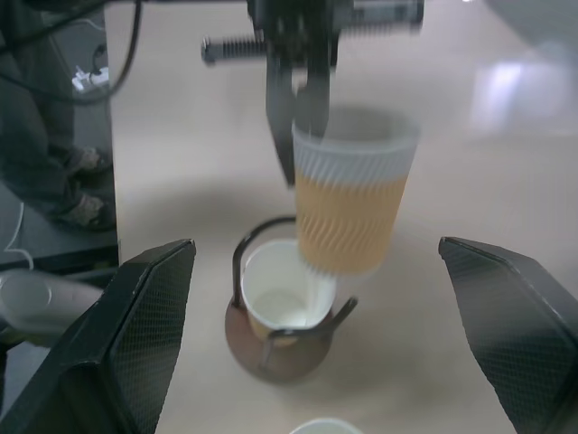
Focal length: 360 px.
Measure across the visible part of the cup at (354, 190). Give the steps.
Real span ~ 5.2 cm
Edges: (296, 190), (403, 190)
Span in the image = 403 - 296 = 107 px
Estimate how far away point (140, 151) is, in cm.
42.2
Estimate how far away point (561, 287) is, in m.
0.068
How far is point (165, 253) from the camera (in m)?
0.085
